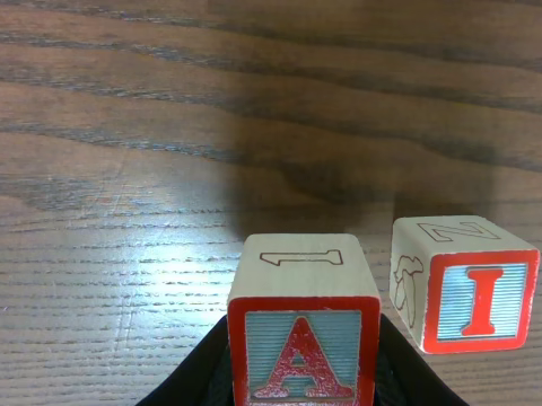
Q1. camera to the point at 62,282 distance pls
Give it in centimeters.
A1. About 12.3 centimeters

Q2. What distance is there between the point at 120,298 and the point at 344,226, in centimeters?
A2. About 7.8 centimeters

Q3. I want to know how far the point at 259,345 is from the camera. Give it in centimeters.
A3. About 7.5 centimeters

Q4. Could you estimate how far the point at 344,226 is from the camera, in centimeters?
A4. About 11.8 centimeters

